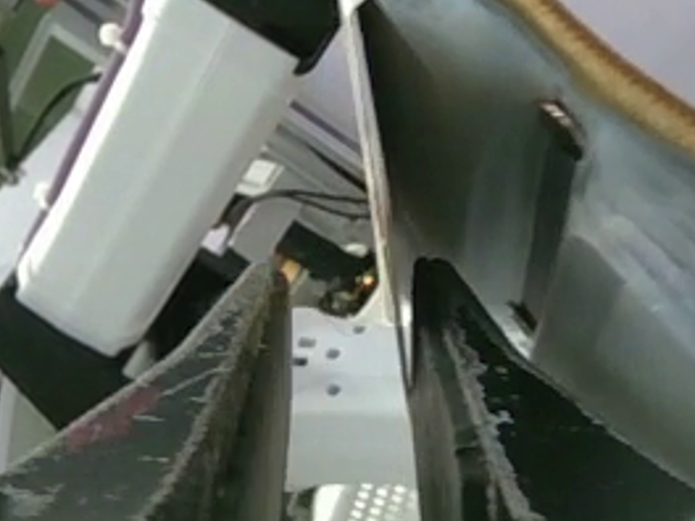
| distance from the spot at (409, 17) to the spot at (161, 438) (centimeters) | 4.6 |
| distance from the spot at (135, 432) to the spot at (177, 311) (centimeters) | 39.5 |
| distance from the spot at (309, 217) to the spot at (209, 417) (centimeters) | 71.8 |
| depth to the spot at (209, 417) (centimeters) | 9.5 |
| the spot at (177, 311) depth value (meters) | 0.482 |
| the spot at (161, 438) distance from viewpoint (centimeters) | 8.9 |
